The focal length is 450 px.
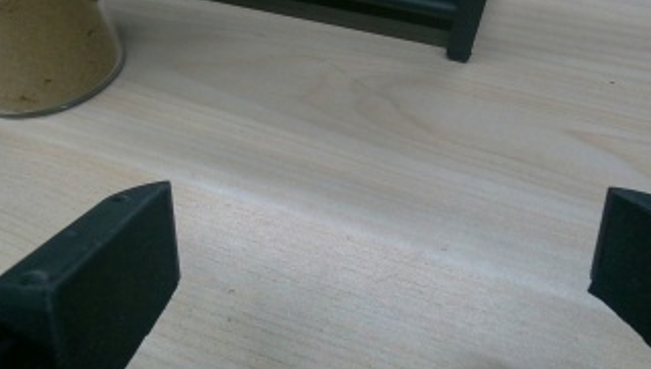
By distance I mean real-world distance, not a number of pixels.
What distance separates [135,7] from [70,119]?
9.7cm

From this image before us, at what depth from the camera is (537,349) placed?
0.138 metres

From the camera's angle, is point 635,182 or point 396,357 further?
point 635,182

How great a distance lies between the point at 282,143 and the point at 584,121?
139 mm

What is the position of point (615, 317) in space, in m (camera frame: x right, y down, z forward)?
(0.096, 0.044, 0.143)

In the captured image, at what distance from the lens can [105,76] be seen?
21.7cm

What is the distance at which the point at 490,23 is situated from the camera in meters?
0.250

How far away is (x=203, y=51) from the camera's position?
0.238m

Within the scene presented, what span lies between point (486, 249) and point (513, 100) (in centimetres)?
8.6

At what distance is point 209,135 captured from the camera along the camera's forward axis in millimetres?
200

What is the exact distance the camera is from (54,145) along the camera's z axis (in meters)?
0.197

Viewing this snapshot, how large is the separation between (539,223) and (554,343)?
0.046 metres

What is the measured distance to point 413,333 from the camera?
0.467ft

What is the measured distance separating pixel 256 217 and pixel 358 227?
39mm

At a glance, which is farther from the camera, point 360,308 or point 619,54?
point 619,54

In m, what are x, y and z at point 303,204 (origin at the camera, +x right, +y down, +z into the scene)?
(-0.009, 0.008, 0.175)

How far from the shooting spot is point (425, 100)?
0.210 m

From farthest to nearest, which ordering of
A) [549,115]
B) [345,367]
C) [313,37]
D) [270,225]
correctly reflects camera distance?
[313,37], [549,115], [270,225], [345,367]

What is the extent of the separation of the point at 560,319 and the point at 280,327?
9.1 centimetres

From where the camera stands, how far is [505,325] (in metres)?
0.143

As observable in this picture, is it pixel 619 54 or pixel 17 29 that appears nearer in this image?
pixel 17 29

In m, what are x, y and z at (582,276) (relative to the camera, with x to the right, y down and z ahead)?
(0.090, 0.032, 0.152)

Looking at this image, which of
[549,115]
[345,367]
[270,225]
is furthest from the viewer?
[549,115]
